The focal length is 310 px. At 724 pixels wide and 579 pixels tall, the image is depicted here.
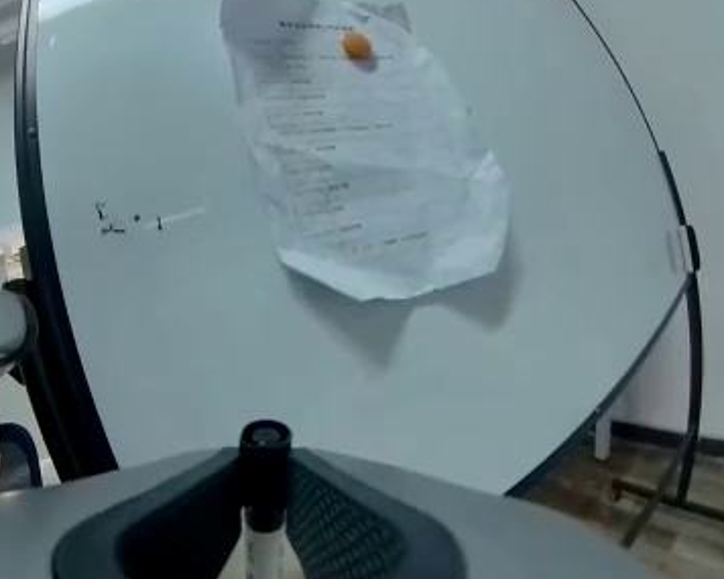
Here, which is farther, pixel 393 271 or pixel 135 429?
pixel 393 271

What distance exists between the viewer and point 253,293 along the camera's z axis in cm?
19.1

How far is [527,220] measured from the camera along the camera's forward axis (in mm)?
325

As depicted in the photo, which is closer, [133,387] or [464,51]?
[133,387]

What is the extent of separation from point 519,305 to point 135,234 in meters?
0.334

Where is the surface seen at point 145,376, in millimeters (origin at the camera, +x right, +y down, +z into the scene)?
(-131, 55, 153)

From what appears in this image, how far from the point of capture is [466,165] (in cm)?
27.4

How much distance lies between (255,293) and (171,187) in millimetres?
93

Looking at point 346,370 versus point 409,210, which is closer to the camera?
point 346,370

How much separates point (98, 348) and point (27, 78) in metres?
0.240

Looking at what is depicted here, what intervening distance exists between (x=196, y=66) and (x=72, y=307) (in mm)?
209

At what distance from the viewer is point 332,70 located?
0.242 metres

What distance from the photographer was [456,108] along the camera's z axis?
10.91 inches

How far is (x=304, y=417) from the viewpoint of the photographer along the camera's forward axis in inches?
7.79

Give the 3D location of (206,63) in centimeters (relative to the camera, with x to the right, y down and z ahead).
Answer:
(-11.0, -18.5, 19.4)

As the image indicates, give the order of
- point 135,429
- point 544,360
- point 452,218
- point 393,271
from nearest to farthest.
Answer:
point 135,429
point 393,271
point 452,218
point 544,360

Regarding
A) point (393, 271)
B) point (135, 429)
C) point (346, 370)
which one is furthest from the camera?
point (393, 271)

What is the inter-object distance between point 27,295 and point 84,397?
0.080 metres

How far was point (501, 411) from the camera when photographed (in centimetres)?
28.3

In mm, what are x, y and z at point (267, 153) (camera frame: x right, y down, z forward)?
(-63, -100, 205)

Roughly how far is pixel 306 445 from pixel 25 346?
0.179m

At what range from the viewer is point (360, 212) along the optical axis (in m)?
0.233

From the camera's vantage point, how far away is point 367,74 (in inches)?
10.13
